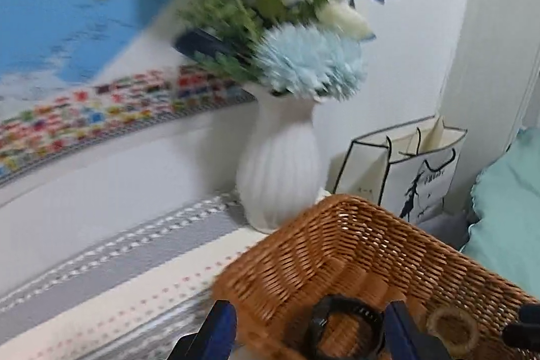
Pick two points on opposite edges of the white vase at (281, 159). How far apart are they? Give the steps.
True size: about 8.1 cm
Edges: (242, 157), (321, 163)
Size in pixels = sqrt((321 - 242)^2 + (163 - 157)^2) = 79 px
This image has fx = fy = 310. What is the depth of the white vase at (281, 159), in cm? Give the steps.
Depth = focal length * true size / size in pixels = 310 * 8.1 / 79 = 31.8 cm
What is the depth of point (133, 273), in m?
0.281
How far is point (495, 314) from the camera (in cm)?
26.0
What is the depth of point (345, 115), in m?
0.482
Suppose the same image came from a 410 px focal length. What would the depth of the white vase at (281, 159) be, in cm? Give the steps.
Depth = focal length * true size / size in pixels = 410 * 8.1 / 79 = 42.0 cm
